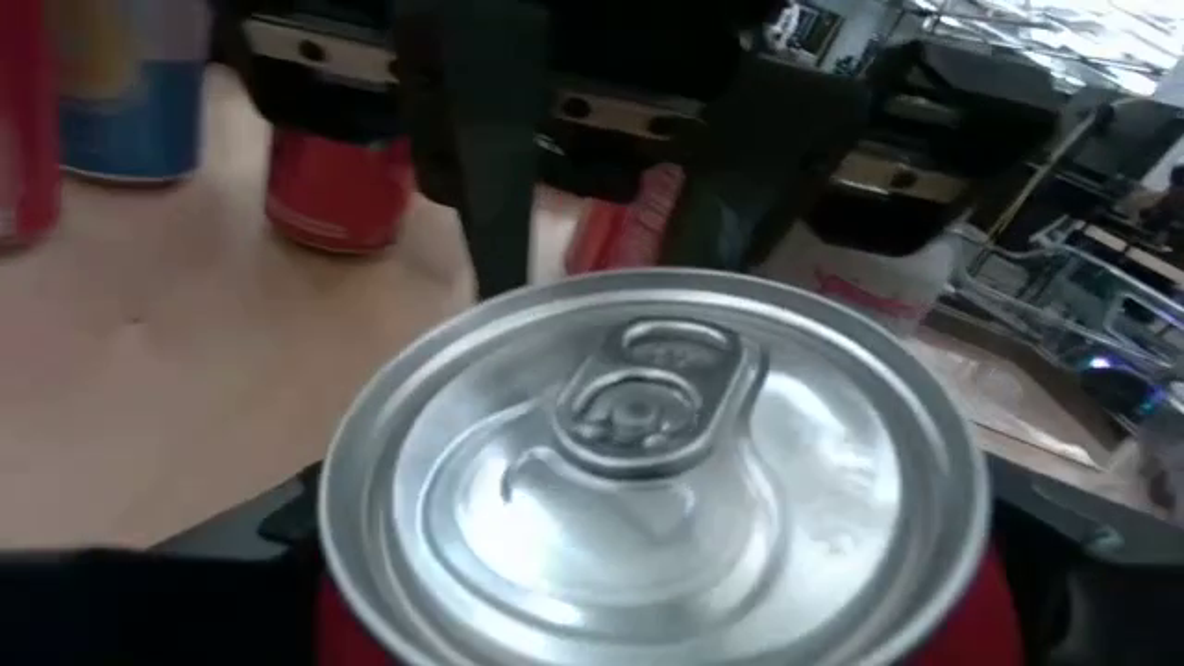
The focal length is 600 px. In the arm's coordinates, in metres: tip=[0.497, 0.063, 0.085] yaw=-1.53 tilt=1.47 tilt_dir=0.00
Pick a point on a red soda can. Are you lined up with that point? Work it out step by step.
Red soda can: at (622, 228)
Where the gripper would land if it went straight down: below the image
Gap right in the image ≈ 0.006 m
Gap up in the image ≈ 0.148 m
Image right, in the arm's axes = (cos(yaw), sin(yaw)) = (cos(-1.53), sin(-1.53)) = (0.041, -0.999)
Image up, in the arm's axes = (-sin(yaw), cos(yaw)) = (0.999, 0.041)
Move = gap right × image right + gap up × image up = 0.006 × (0.041, -0.999) + 0.148 × (0.999, 0.041) = (0.148, 0.000) m
Target = tip + move = (0.497, 0.063) + (0.148, 0.000) = (0.645, 0.063) m
Distance to move = √(0.148² + 0.000²) = 0.148 m
Lined up (within 0.02 m)? 0.148 ≥ 0.02, so no
